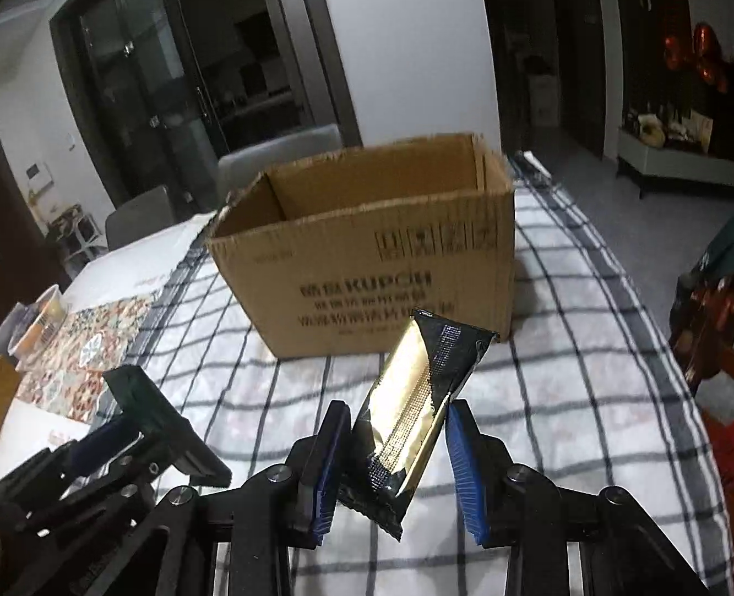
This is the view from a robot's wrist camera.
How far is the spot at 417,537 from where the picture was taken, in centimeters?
Somewhere near 18.6 cm.
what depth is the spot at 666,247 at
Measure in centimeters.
Approximately 124.8 cm.
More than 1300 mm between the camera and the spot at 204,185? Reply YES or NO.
YES
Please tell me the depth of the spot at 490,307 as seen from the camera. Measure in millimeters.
Estimated at 257 mm.
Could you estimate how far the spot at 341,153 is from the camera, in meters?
Somewhere near 0.325 m.
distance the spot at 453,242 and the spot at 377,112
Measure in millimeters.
Roughly 1268 mm in a straight line.
